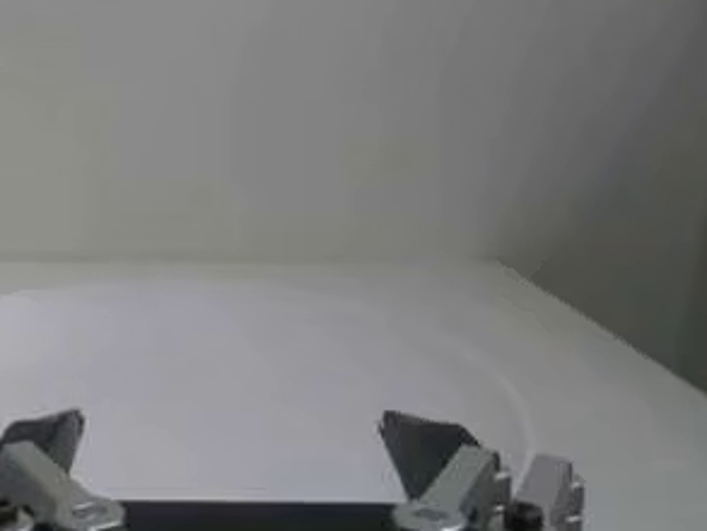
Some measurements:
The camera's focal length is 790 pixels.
<question>Tell me the distance from the viewpoint to the point at (546,266).</question>
<answer>The point at (546,266) has a depth from the camera of 76.9 cm.</answer>
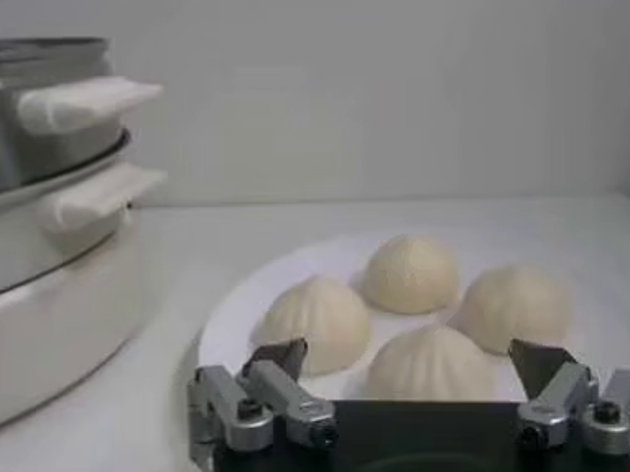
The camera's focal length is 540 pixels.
<question>Tell me the distance from the viewpoint to the point at (361,181).</question>
<answer>The point at (361,181) has a depth from the camera of 66.8 cm.</answer>
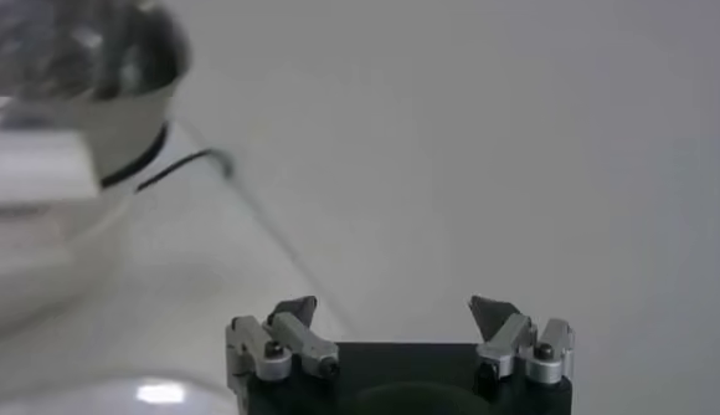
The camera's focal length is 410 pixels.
<question>Tell me the distance from the viewpoint to the point at (111,414).</question>
<answer>The point at (111,414) has a depth from the camera of 29.8 cm.</answer>
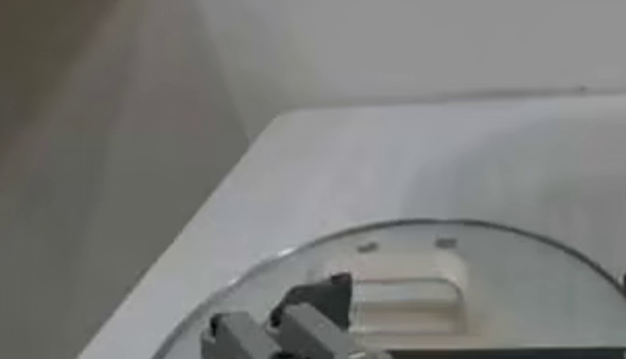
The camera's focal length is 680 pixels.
<question>Tell me the distance from the viewpoint to the point at (75,34).</question>
<answer>The point at (75,34) has a depth from the camera of 80.3 cm.</answer>
